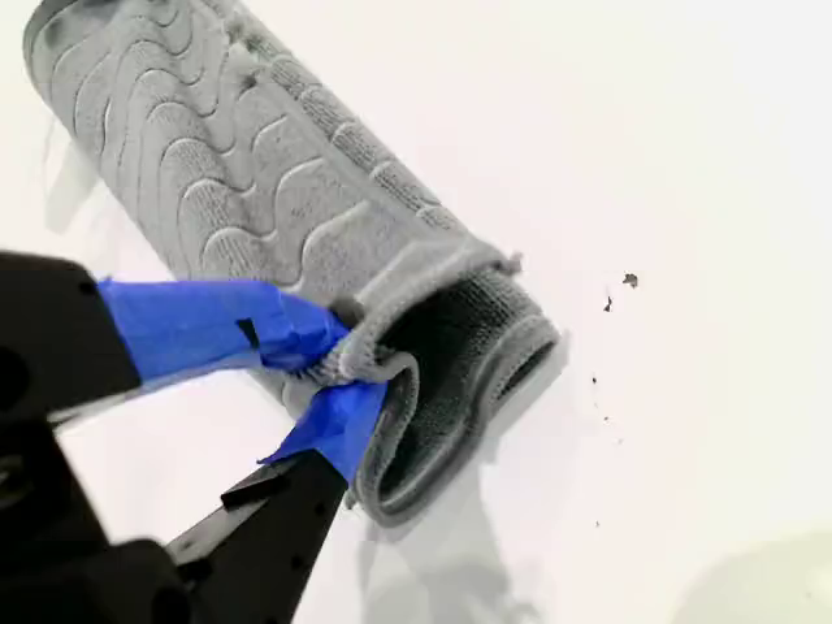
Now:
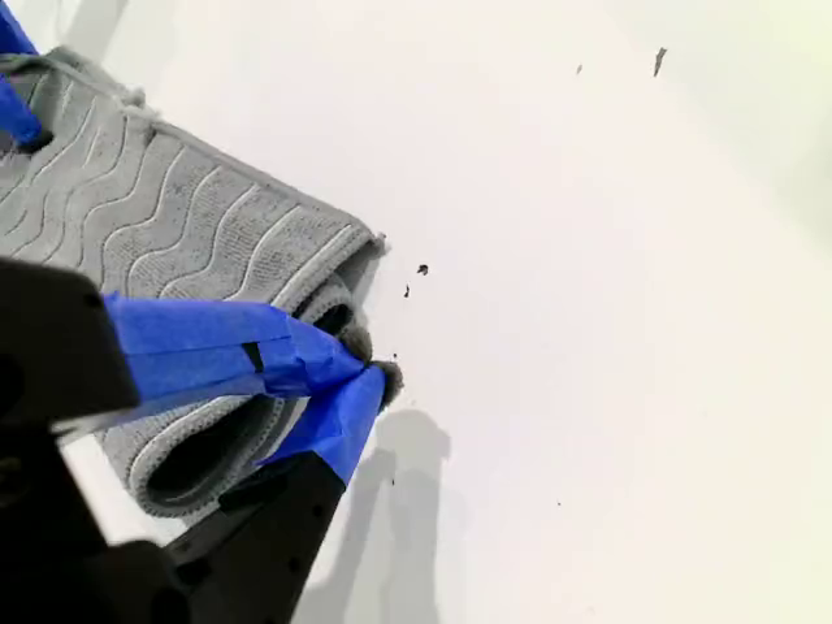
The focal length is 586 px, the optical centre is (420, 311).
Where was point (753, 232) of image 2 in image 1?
out of view
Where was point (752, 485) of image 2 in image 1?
out of view
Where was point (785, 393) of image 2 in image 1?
out of view
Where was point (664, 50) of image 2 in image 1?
out of view
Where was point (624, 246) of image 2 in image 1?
out of view
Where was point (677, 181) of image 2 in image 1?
out of view
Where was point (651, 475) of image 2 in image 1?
out of view
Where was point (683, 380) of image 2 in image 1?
out of view
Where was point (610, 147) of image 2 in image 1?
out of view
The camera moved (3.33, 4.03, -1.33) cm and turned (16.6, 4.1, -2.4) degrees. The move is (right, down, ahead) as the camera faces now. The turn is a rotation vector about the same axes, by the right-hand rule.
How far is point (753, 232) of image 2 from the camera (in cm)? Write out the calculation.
Same point in image 1: out of view, so can't triangulate
Estimated depth ~ 13.4 cm
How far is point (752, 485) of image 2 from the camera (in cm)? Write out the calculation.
Same point in image 1: out of view, so can't triangulate
Estimated depth ~ 11.7 cm
